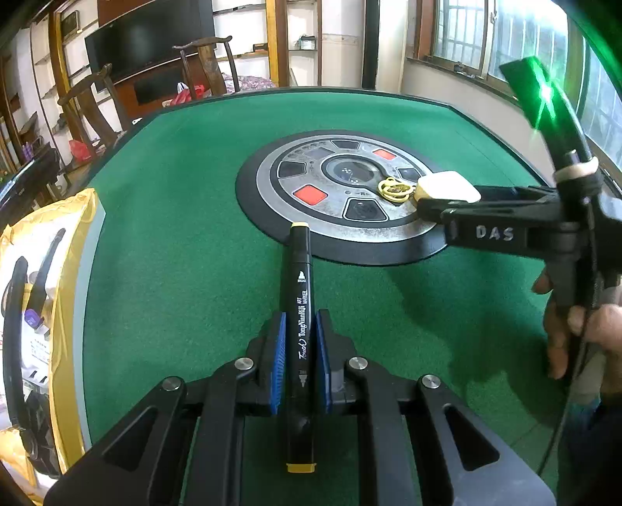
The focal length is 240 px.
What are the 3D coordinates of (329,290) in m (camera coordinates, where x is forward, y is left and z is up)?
(0.143, -0.019, -0.021)

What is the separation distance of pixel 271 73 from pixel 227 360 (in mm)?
2158

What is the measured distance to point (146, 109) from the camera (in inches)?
63.12

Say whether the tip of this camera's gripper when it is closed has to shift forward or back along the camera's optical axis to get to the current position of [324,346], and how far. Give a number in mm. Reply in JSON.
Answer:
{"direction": "back", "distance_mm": 41}

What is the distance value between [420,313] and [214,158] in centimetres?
26.3

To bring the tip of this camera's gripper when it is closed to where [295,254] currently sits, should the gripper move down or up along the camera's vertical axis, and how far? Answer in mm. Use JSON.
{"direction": "up", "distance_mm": 36}

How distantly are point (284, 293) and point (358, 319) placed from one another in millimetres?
46

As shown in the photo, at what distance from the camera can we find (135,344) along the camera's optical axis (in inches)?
4.69

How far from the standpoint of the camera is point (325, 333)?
9.8 centimetres

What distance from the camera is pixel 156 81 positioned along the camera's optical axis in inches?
55.64

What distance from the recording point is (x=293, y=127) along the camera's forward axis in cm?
30.8

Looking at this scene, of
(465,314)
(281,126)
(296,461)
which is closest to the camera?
(296,461)

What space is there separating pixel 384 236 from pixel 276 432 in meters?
0.144

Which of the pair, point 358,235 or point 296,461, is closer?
point 296,461

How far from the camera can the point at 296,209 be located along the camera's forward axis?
0.616 feet

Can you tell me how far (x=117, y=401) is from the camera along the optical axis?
93 mm

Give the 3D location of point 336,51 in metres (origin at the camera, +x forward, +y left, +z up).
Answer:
(1.470, -0.319, 1.730)

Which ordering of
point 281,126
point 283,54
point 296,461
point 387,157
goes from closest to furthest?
point 296,461
point 387,157
point 281,126
point 283,54

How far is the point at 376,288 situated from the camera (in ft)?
0.469

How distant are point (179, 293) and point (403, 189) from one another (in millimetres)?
199

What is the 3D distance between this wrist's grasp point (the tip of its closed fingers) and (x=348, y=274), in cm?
4.4

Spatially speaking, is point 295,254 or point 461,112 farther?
point 461,112

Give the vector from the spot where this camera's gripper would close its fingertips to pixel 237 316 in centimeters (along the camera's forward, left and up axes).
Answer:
(0.3, 3.5, 0.0)

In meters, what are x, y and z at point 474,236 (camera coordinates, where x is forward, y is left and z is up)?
(0.100, -0.091, 0.010)

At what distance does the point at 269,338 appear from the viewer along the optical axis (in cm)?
9.4

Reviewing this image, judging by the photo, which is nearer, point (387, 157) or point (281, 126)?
point (387, 157)

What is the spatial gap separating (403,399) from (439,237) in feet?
0.474
